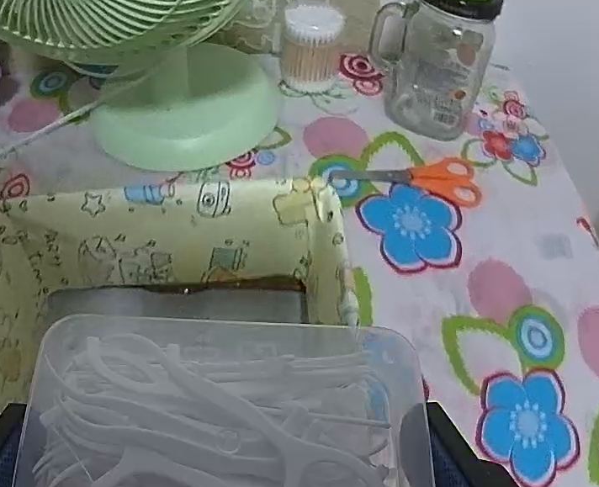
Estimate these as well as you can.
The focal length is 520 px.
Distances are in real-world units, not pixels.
> Distance between pixel (216, 224) and pixel (274, 391) please
Best guess: 7.4 inches.
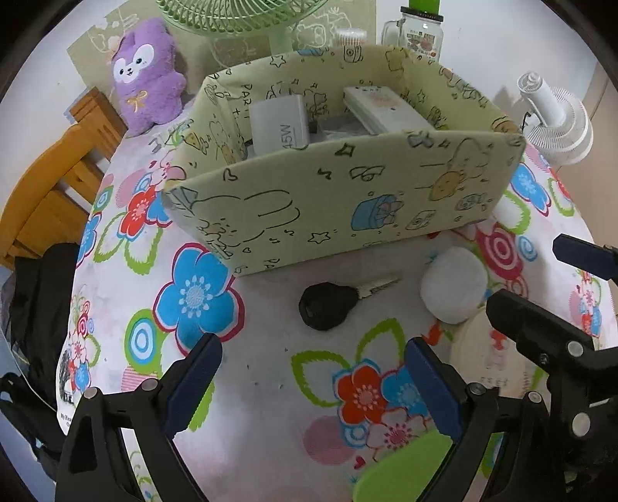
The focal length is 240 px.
> Distance between pixel (278, 292) and pixel (305, 89) please
Best guess: 7.1 inches.
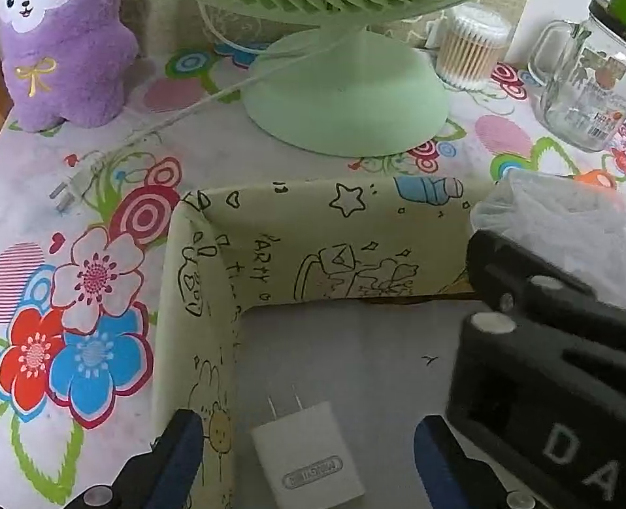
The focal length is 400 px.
> Distance between pixel (479, 109) and pixel (485, 217) please
Best guess: 10.3 inches.
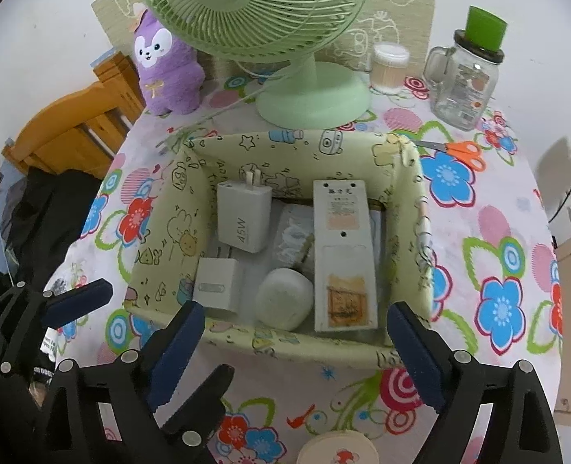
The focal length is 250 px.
> Distance between pixel (434, 113) and pixel (204, 155) please
Best guess: 13.0 inches.
